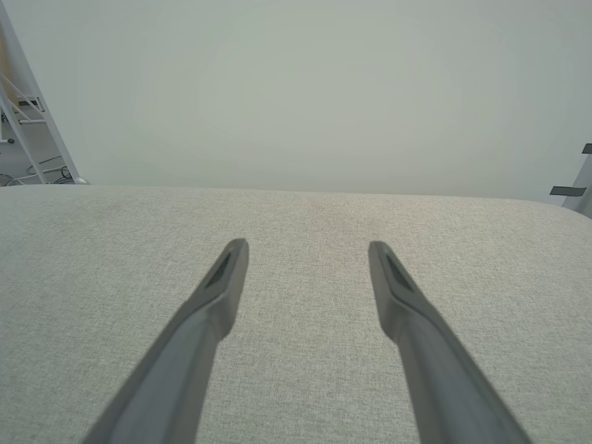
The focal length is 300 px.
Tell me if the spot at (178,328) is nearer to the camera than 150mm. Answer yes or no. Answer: Yes.
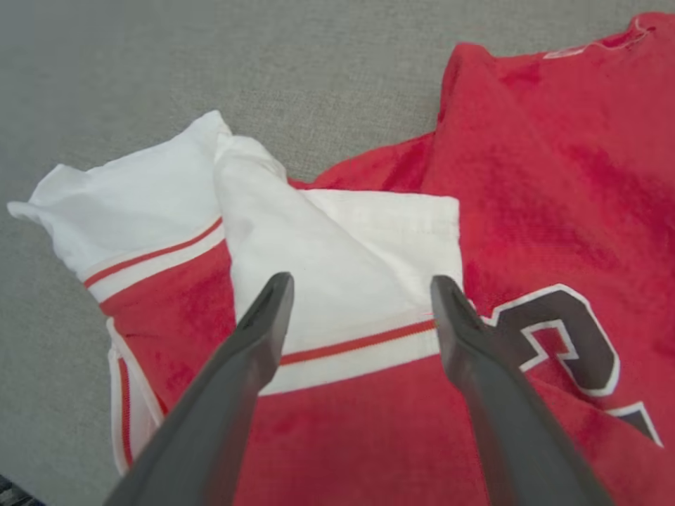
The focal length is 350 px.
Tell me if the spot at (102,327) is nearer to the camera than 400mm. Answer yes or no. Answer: Yes.
